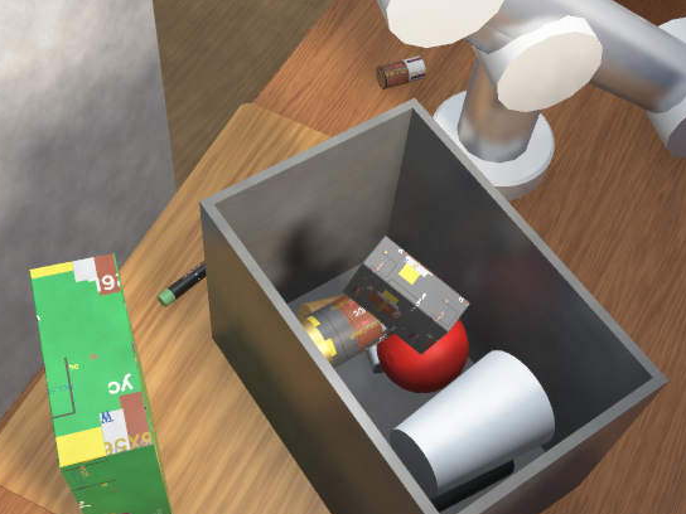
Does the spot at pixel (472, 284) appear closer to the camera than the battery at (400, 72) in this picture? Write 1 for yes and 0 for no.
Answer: 1
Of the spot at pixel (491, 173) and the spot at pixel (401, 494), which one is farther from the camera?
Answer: spot at pixel (491, 173)
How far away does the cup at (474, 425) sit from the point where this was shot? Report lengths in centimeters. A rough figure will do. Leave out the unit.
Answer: 71
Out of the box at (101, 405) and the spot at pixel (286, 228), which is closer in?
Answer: box at (101, 405)
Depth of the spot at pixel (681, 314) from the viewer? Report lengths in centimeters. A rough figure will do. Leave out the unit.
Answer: 95
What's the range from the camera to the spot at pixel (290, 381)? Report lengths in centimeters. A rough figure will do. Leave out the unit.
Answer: 73
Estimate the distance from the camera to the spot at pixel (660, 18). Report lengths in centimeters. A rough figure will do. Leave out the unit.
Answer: 216
